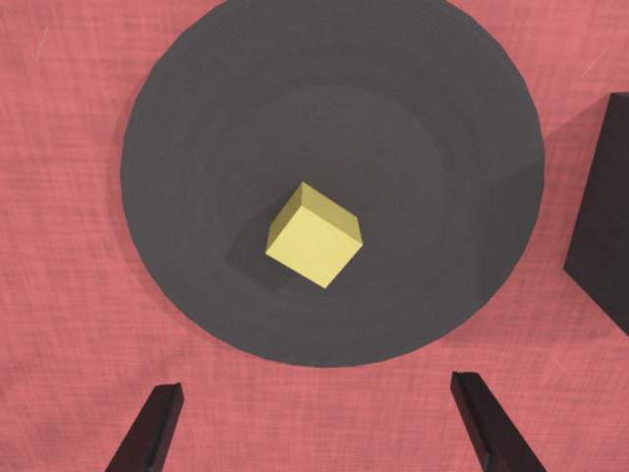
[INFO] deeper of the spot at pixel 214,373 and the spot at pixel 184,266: spot at pixel 214,373
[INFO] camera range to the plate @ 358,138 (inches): 10
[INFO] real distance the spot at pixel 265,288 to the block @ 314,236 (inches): 3
